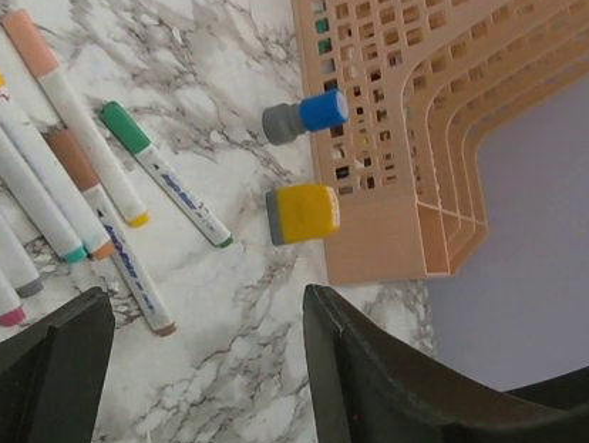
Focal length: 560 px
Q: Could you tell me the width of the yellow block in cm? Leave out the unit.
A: 4.8
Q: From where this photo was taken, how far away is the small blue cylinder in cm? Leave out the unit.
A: 43.7
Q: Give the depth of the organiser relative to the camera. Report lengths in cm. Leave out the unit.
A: 53.7
